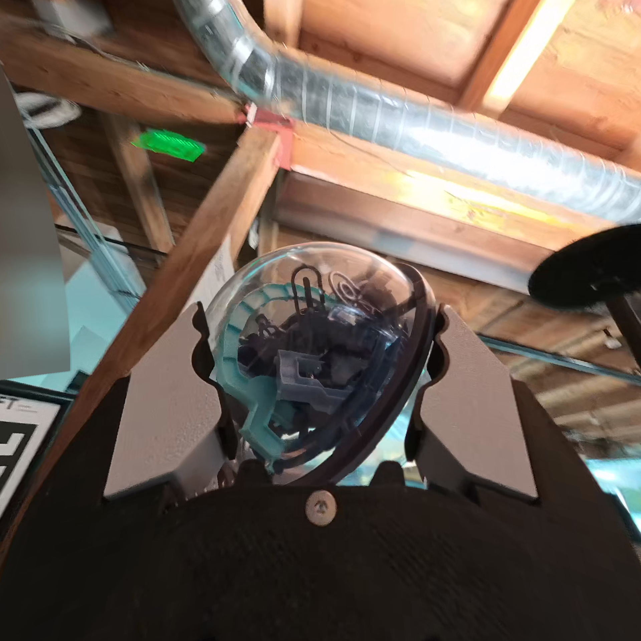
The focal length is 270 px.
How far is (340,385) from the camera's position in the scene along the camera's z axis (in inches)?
5.00

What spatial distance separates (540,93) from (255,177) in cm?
194.4

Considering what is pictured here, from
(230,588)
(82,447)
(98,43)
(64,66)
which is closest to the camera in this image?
(230,588)

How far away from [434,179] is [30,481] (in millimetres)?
2168

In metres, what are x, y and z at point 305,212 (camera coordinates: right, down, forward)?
(-0.099, -0.736, 1.839)

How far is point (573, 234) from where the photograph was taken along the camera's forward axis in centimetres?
190.2

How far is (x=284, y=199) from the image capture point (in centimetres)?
176.0

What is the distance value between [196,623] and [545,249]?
106.00 inches

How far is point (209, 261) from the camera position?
101.2cm

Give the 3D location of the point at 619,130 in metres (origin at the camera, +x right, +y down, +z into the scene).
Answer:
(2.043, -1.300, 1.836)

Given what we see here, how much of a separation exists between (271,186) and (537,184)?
1.781 m

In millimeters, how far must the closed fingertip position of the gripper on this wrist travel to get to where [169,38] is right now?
2642

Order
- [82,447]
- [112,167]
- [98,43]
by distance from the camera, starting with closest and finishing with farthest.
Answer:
[82,447]
[98,43]
[112,167]

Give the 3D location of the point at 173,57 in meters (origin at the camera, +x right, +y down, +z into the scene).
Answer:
(-0.963, -1.719, 1.761)

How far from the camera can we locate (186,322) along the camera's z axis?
10.7 centimetres

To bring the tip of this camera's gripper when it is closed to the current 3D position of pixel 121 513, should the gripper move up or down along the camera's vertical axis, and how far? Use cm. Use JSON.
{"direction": "down", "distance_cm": 5.2}

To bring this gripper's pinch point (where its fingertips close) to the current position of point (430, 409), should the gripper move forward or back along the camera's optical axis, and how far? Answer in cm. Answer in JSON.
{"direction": "back", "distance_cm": 8.0}

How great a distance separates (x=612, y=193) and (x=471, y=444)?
2145mm

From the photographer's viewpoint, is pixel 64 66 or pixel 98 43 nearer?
pixel 64 66

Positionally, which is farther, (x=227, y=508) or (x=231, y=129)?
(x=231, y=129)

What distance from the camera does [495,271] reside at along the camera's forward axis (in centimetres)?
209.5

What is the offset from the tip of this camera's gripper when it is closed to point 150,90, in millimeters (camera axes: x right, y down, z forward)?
(-975, -1301, 1386)

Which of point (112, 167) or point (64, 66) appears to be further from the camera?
point (112, 167)

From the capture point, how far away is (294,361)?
5.13 inches

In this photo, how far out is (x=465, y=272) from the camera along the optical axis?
6.906 ft

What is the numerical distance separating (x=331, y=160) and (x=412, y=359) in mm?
1907

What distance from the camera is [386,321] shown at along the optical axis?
135 mm
